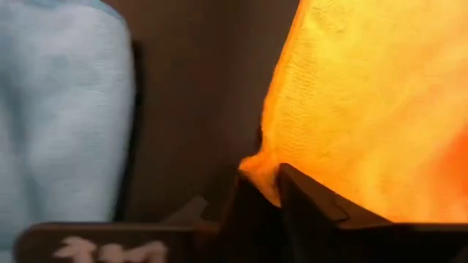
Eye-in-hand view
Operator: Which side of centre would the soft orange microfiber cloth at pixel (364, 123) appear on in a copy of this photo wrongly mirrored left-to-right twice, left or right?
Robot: right
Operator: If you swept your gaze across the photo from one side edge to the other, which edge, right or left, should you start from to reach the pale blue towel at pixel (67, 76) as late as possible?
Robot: right
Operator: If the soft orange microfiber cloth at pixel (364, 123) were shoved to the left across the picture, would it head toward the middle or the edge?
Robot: the middle
